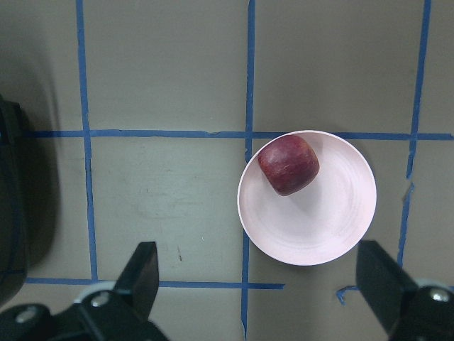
To reach the dark red apple, the hand has to go right.
The axial distance from the jaws to the dark red apple is 26 centimeters.
To line up with the wide pink plate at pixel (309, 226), the gripper must shift right.
The axial distance from the jaws to the wide pink plate is 33 centimeters.
